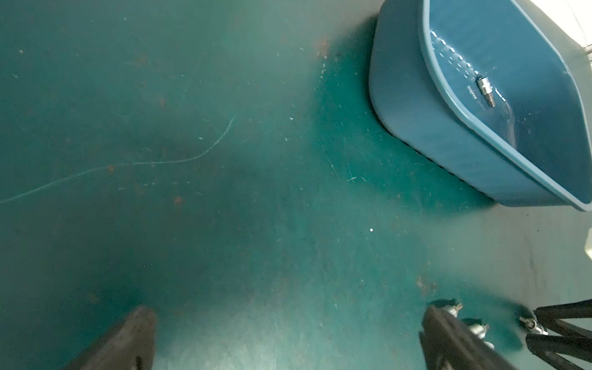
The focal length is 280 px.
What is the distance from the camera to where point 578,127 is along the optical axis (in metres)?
0.279

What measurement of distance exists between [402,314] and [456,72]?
0.763 ft

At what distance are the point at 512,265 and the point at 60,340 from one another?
0.347m

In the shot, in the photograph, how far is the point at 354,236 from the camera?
190 millimetres

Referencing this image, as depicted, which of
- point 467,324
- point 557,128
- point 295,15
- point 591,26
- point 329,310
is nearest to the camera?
point 329,310

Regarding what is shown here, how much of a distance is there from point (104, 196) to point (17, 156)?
0.111ft

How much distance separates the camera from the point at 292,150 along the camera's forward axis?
17.7 cm

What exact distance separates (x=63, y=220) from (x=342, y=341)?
153 millimetres

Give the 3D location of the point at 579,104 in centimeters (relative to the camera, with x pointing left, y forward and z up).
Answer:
(-28.6, 28.3, 7.7)

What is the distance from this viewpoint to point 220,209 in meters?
0.148

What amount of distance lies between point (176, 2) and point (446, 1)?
0.237 metres

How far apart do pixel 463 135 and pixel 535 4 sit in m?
0.550

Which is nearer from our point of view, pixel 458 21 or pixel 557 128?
pixel 458 21

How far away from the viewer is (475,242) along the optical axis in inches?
10.18

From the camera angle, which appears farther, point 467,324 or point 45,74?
point 467,324

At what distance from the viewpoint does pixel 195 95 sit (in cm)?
15.1

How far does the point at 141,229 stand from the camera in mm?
128

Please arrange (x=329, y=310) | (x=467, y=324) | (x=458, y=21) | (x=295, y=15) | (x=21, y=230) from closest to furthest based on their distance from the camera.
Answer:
(x=21, y=230), (x=329, y=310), (x=295, y=15), (x=467, y=324), (x=458, y=21)

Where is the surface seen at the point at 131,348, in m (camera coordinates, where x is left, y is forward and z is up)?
(0.048, 0.083, -0.044)

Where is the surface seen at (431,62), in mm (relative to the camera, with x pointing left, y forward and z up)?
(-79, 160, 67)

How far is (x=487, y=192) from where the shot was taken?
0.262 meters

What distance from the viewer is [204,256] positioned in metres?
0.140
